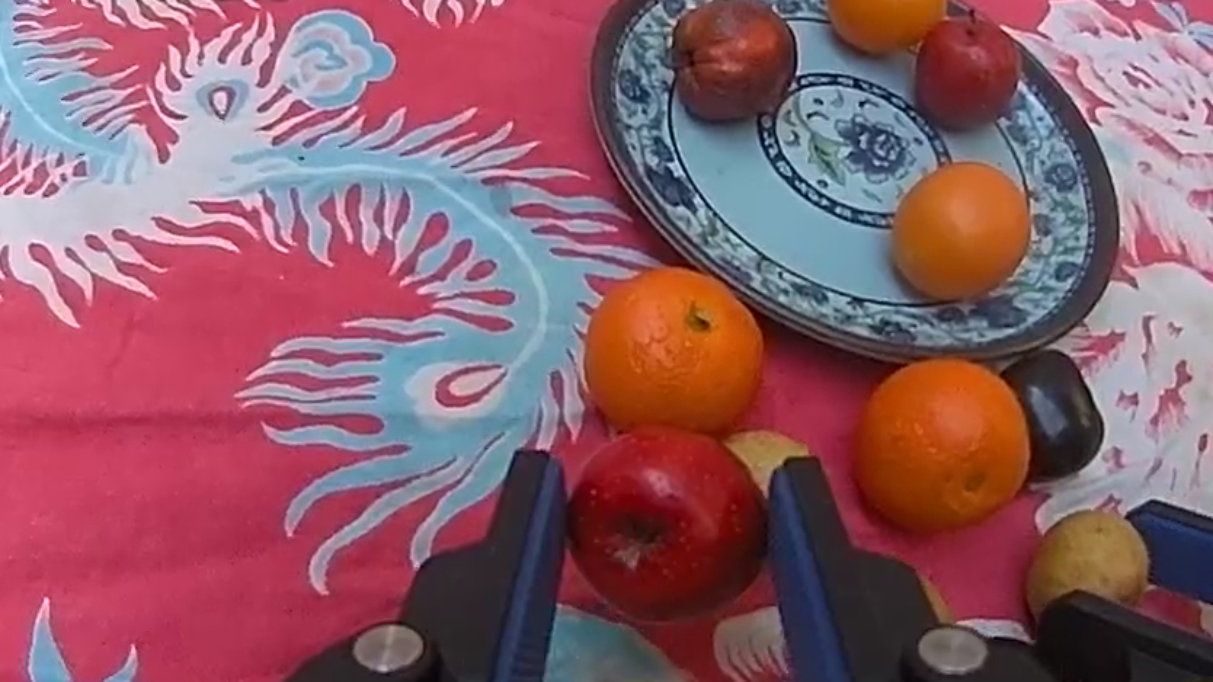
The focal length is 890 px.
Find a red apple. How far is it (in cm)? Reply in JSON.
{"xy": [668, 519], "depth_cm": 11.9}
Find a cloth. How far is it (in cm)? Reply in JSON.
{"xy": [144, 188], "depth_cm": 18.5}
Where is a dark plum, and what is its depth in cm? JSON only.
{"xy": [1056, 413], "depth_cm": 17.4}
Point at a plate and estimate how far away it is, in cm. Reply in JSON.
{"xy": [1078, 261], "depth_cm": 21.7}
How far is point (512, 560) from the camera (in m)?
0.096
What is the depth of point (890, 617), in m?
0.085
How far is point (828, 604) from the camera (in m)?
0.087
